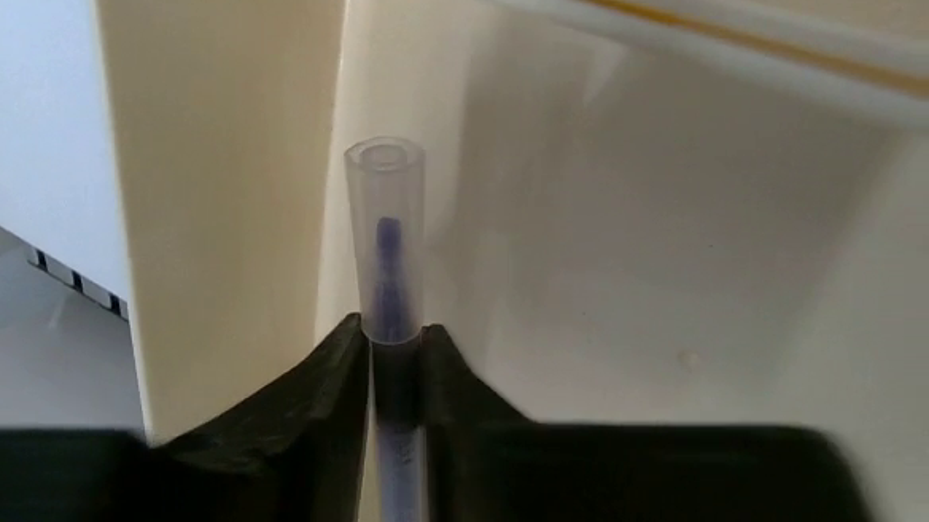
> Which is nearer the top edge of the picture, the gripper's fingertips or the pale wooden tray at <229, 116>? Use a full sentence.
The pale wooden tray at <229, 116> is nearer the top of the picture than the gripper's fingertips.
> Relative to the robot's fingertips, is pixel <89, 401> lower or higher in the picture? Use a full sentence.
Pixel <89, 401> is lower in the picture.
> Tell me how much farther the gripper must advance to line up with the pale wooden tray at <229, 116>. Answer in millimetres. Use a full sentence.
For the fingertips to be even with the pale wooden tray at <229, 116>, the arm must advance 27 mm.
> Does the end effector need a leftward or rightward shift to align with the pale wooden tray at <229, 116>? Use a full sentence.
To center on the pale wooden tray at <229, 116>, the arm must translate left.
